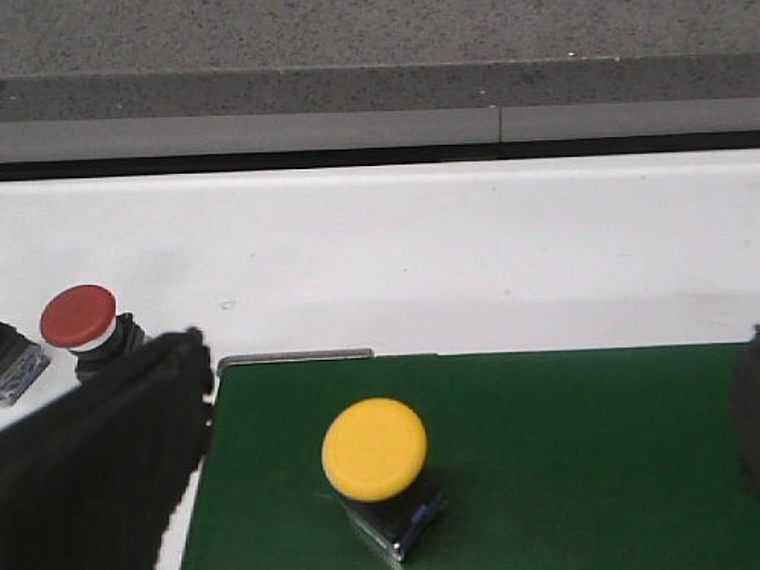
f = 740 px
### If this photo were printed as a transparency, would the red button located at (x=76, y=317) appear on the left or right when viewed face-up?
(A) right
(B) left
B

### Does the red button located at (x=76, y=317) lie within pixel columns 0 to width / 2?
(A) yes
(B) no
A

